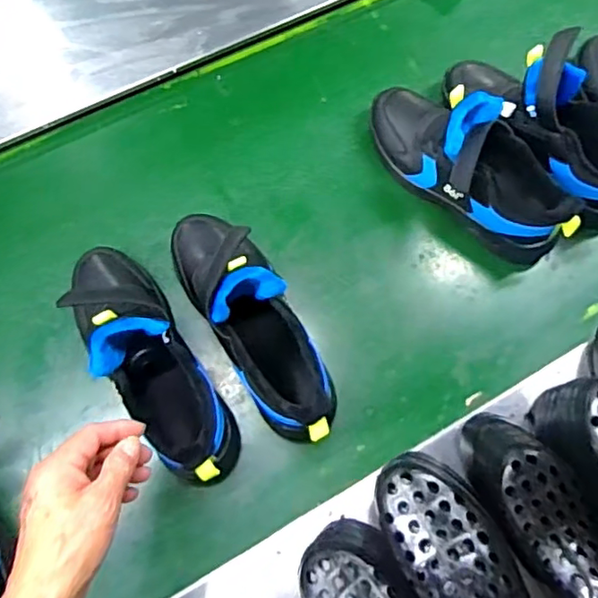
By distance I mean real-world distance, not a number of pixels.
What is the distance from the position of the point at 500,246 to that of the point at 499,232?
0.041 m

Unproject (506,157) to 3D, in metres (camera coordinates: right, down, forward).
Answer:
(0.259, -0.180, 0.717)

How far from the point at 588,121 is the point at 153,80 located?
1.844 ft

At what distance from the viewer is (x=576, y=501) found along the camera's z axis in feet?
1.701

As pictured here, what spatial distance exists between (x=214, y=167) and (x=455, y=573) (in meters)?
0.534

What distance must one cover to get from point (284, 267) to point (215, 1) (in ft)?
1.327

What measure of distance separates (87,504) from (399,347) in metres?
0.411

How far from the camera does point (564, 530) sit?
502 millimetres

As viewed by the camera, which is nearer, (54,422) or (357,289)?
(54,422)

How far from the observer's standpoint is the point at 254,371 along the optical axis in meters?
0.597

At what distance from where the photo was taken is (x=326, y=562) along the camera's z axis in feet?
1.671

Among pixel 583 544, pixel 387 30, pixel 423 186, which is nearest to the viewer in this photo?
pixel 583 544

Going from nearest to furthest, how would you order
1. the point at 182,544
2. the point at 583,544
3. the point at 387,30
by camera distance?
1. the point at 583,544
2. the point at 182,544
3. the point at 387,30

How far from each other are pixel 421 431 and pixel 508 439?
0.529 feet

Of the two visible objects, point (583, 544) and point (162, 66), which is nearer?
point (583, 544)

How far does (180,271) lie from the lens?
0.677m

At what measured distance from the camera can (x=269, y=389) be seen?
1.945 ft

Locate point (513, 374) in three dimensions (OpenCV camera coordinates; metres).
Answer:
(0.250, 0.084, 0.706)

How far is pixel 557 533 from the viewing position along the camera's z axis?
501 mm

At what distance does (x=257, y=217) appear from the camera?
2.451 ft

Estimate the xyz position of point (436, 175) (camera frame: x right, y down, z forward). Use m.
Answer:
(0.171, -0.157, 0.714)

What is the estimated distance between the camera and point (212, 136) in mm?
777
